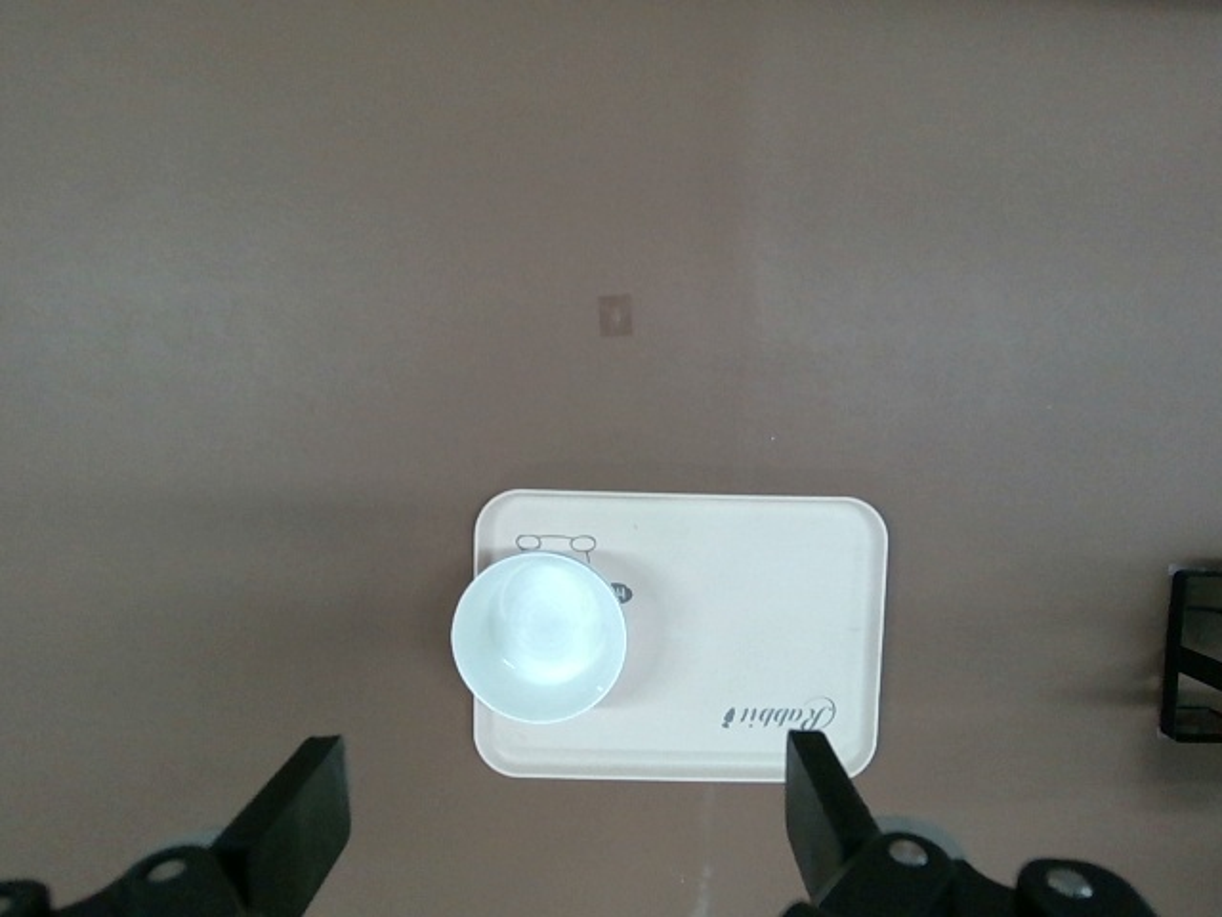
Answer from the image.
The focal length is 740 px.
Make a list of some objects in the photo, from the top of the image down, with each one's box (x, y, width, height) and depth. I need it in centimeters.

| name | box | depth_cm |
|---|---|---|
| white rectangular tray | [474, 491, 414, 290] | 56.0 |
| white bowl | [451, 552, 175, 172] | 54.5 |

